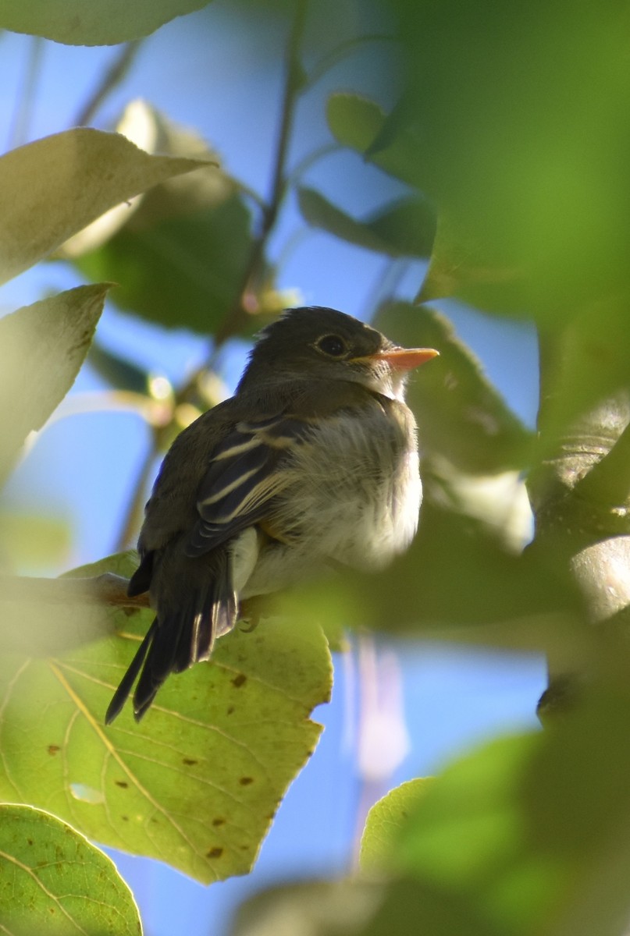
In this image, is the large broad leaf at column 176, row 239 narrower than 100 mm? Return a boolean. true
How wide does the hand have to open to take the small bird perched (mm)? approximately 48 mm
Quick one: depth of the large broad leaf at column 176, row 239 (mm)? approximately 361 mm
